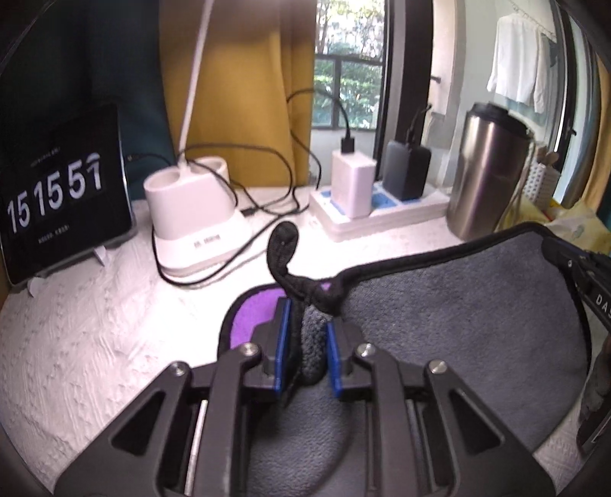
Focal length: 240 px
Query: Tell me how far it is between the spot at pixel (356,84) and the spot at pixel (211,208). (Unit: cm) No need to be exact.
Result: I get 200 centimeters.
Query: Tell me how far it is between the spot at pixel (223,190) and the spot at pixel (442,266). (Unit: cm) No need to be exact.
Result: I get 22 centimeters.
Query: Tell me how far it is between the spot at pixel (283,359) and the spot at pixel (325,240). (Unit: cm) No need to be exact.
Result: I get 17 centimeters.
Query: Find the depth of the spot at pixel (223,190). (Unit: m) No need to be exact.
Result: Somewhere near 0.23 meters.
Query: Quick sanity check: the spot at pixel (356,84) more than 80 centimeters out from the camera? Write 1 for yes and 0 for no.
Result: 1
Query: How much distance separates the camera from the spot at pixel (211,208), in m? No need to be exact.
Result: I'd estimate 0.22 meters.
